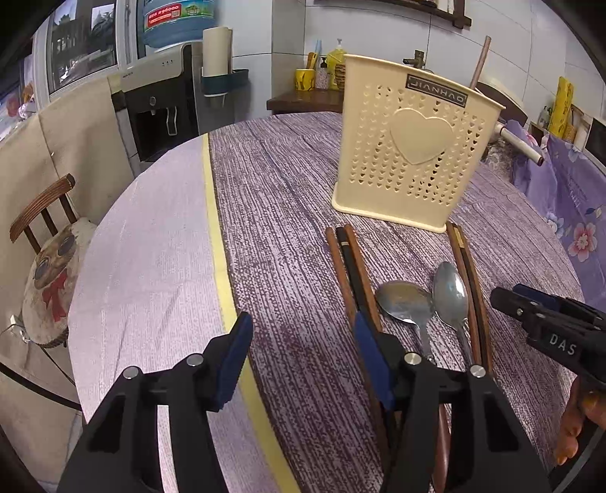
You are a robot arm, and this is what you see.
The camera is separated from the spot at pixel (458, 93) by 4.5 in.
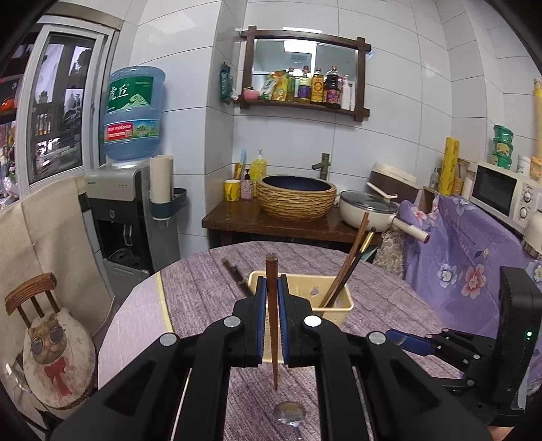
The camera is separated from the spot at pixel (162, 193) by 26.0 in.
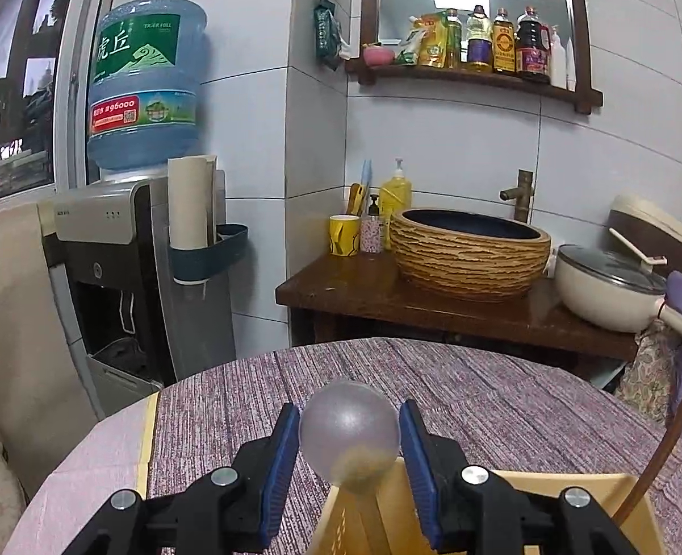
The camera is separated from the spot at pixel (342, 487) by 4.3 in.
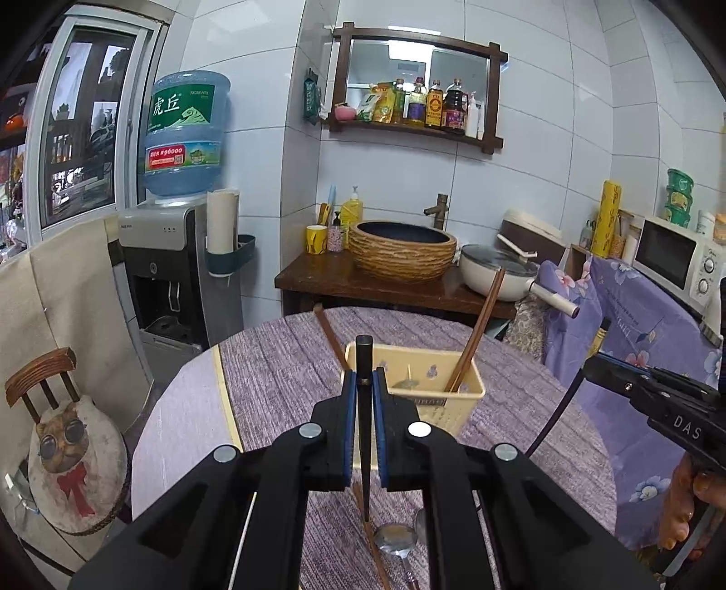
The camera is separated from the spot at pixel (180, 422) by 12.5 in.
